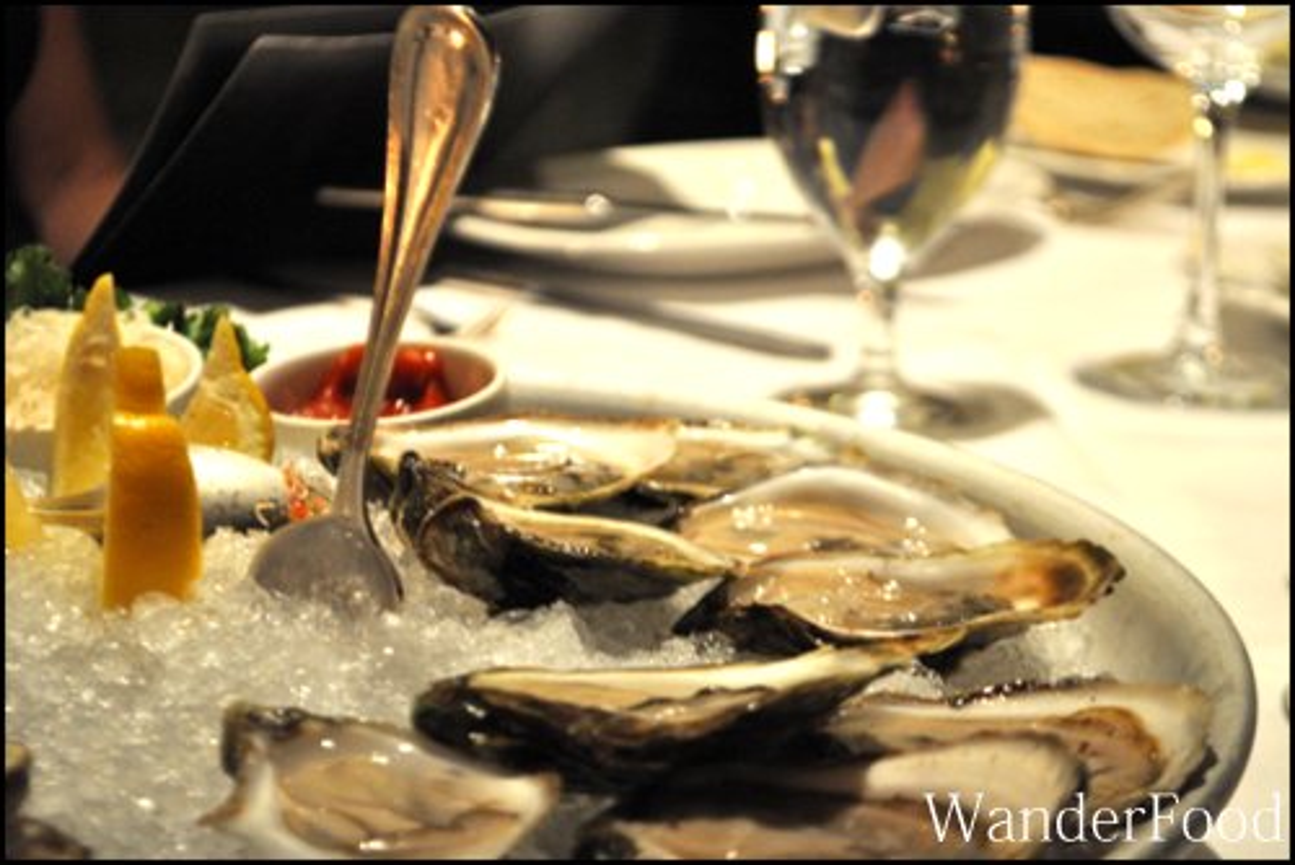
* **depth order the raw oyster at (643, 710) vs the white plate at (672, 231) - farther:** The white plate
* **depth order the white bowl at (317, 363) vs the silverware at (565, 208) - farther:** The silverware
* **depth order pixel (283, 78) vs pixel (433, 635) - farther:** Pixel (283, 78)
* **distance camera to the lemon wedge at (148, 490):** 26.8 inches
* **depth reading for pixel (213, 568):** 27.6 inches
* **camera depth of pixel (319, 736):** 24.4 inches
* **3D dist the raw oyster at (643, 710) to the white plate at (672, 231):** 24.1 inches
